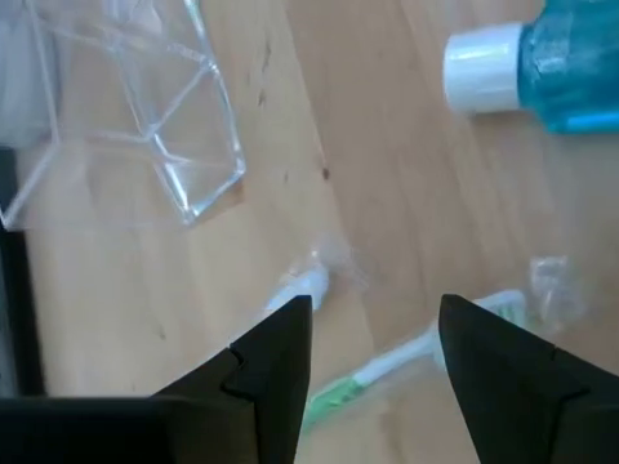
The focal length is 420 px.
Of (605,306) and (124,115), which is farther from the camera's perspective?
(124,115)

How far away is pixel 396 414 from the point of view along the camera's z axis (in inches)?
5.77

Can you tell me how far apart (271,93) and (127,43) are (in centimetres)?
13.0

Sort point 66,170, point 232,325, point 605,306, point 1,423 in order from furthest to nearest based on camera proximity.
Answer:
point 66,170 > point 232,325 > point 605,306 > point 1,423

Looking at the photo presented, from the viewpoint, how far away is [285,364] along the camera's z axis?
76 mm

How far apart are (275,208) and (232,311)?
5.5 centimetres

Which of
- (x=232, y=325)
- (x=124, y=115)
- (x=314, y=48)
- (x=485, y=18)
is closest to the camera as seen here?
(x=485, y=18)

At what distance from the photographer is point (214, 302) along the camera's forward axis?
0.682 ft

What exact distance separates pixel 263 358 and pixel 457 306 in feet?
0.16

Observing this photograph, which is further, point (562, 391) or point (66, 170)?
point (66, 170)

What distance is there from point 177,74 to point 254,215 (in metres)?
0.10

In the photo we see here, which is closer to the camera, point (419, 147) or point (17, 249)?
point (419, 147)

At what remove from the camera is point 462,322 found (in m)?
0.09

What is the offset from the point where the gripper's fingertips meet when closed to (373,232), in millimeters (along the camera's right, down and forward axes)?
(7, -20, 45)

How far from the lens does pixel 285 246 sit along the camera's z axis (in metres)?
0.18

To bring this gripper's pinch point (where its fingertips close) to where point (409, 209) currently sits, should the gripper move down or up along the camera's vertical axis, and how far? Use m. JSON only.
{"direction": "up", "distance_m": 0.028}

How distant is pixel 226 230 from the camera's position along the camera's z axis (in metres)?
0.20

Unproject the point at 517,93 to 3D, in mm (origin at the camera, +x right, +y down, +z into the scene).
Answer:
(56, -37, 108)

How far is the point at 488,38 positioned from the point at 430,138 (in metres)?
0.04

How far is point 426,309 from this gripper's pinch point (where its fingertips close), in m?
0.04

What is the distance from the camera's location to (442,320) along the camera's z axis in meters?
0.10

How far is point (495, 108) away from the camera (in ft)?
0.38

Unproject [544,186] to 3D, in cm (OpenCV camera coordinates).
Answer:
(6.9, -1.3, 11.8)

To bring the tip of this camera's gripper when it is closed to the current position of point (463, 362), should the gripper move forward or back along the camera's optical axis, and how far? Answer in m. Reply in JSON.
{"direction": "back", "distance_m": 0.021}

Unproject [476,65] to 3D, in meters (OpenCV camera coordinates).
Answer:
(0.046, -0.046, 0.111)

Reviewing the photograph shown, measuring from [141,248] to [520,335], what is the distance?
0.22 metres

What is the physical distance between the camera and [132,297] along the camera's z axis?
25.4cm
